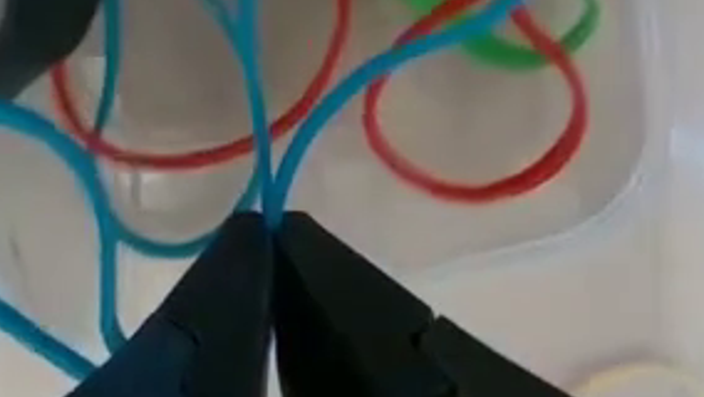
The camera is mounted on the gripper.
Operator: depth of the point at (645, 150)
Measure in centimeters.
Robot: About 14.3 cm.
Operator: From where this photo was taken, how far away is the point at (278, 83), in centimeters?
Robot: About 12.9 cm.
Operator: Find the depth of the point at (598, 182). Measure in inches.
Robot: About 5.7 in.
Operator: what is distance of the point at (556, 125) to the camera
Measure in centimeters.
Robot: About 13.9 cm.
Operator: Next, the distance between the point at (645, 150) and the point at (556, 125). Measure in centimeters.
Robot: About 1.6 cm.
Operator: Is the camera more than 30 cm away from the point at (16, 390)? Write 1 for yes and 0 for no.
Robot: 0
